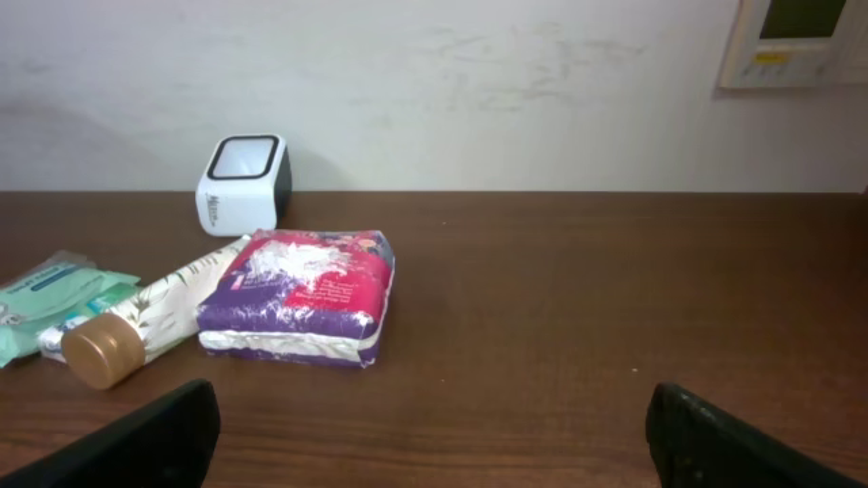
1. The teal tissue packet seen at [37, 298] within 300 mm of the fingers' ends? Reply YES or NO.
NO
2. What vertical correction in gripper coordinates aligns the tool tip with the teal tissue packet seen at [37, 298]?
down 110 mm
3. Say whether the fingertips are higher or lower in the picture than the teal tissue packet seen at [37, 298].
lower
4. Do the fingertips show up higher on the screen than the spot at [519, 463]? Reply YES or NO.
YES
